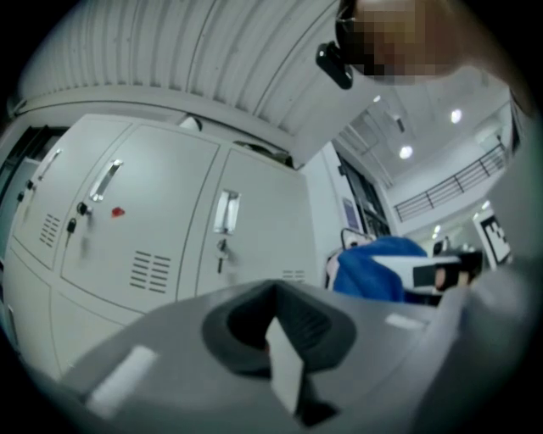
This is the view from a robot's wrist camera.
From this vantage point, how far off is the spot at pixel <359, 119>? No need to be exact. Depth: 281 centimeters.
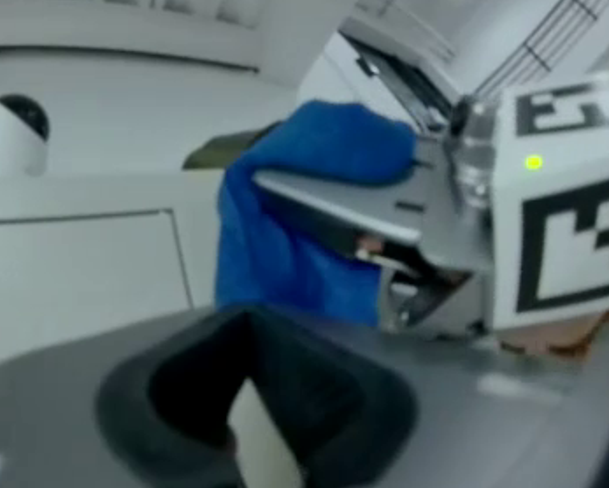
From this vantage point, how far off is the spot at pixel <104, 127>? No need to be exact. Depth: 59 centimeters.
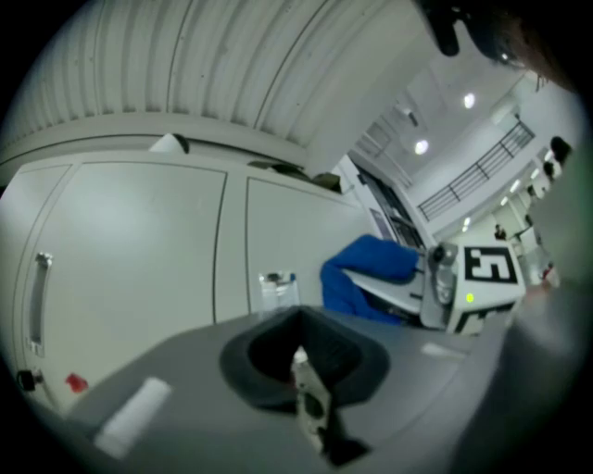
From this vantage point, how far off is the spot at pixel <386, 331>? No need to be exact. Depth: 6 centimeters.
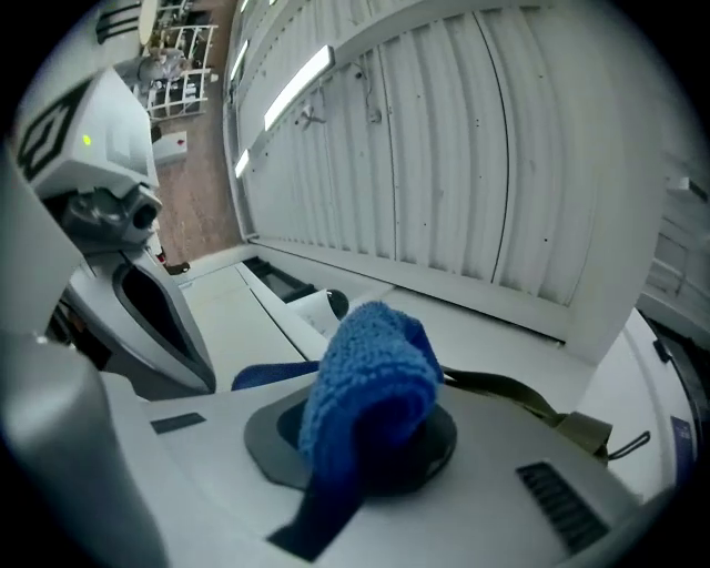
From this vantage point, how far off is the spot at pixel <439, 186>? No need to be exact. Depth: 92 centimeters.
